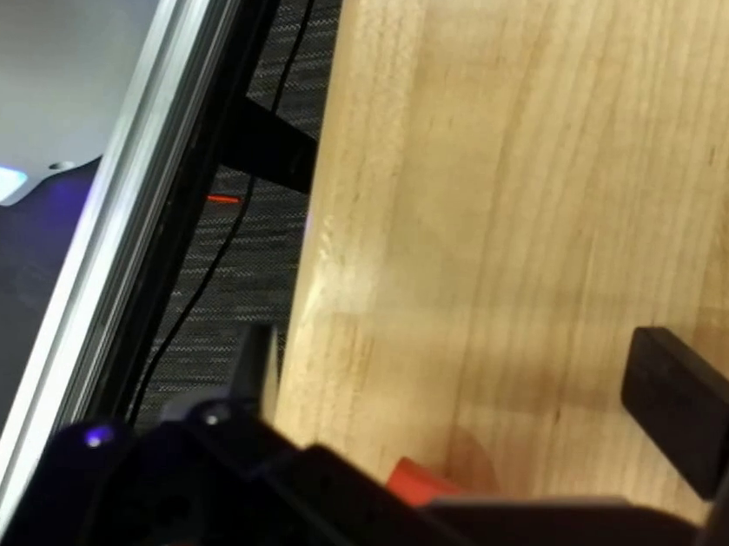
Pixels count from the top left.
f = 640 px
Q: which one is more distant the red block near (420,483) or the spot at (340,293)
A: The spot at (340,293)
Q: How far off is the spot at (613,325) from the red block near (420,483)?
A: 0.067 m
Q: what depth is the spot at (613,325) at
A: 0.166 m
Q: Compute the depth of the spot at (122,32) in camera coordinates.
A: 0.299 m
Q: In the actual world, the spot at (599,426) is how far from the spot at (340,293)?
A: 0.077 m
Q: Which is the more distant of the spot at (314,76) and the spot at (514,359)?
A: The spot at (314,76)
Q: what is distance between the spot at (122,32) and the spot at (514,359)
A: 0.243 m
